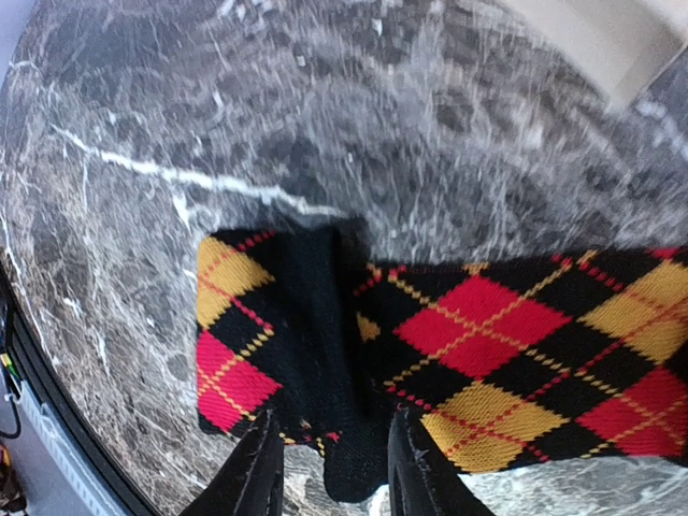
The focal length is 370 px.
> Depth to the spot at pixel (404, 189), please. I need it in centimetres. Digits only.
12.8
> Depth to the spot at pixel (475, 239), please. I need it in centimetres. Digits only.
11.9
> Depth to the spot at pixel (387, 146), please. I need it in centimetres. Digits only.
12.9
